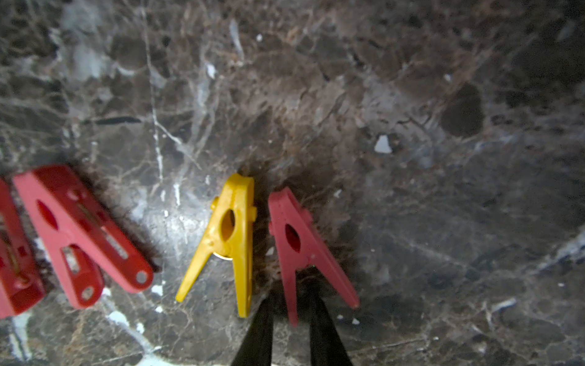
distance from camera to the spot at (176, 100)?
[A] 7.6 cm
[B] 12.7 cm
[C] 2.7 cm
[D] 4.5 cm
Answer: [A]
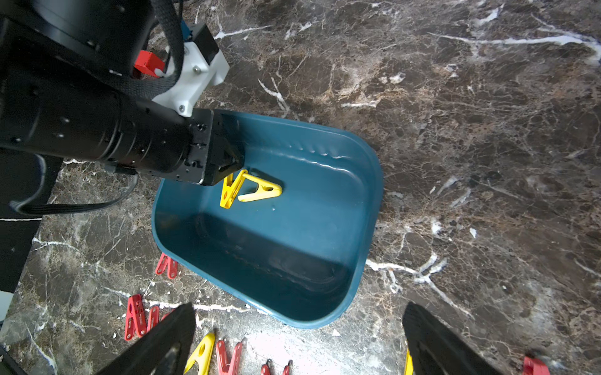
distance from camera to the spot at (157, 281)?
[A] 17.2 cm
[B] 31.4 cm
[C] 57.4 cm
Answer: [B]
